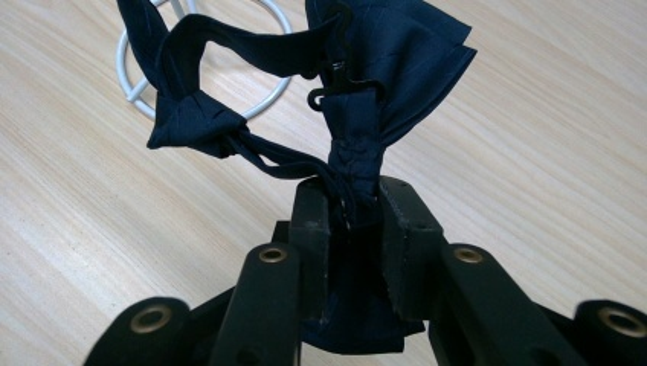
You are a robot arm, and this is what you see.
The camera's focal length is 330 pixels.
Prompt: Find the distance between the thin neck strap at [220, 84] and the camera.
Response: Depth: 254 millimeters.

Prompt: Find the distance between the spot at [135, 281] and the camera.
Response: Depth: 207 millimeters.

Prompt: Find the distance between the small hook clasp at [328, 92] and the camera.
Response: Depth: 89 millimeters.

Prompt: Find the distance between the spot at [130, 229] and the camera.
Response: Depth: 217 millimeters.

